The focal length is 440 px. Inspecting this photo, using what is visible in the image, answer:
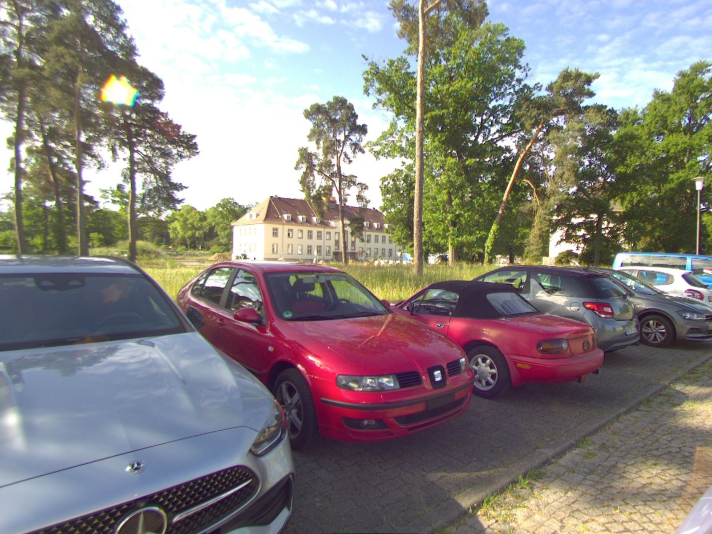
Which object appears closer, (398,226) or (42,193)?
(42,193)

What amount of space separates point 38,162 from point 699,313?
176 feet

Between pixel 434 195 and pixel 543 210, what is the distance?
37.7 ft

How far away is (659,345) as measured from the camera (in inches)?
319

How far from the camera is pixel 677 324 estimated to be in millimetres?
8160

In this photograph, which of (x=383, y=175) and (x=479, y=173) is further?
(x=383, y=175)

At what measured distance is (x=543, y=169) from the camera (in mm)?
44785

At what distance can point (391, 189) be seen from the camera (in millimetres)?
72397

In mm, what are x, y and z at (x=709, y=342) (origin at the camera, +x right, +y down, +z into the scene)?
(7127, 1461, 8621)

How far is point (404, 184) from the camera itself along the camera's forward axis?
73.7 metres

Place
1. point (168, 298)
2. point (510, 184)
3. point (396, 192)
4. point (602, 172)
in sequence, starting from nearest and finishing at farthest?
point (168, 298)
point (510, 184)
point (602, 172)
point (396, 192)

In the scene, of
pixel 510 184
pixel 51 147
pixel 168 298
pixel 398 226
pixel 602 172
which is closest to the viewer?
pixel 168 298

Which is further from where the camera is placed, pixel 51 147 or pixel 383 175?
pixel 383 175

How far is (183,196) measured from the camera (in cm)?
4443

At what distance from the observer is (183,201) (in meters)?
44.9

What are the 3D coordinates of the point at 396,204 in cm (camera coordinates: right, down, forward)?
(698, -1021, 7469)

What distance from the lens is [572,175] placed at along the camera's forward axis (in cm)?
4217

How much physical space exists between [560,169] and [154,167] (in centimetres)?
3913

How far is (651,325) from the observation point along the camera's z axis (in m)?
8.46

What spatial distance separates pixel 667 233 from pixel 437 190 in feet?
84.9

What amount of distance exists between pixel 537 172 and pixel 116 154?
39392 millimetres

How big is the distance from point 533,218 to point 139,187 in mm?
39554

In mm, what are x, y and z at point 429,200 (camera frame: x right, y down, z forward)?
(7981, -7010, 47599)
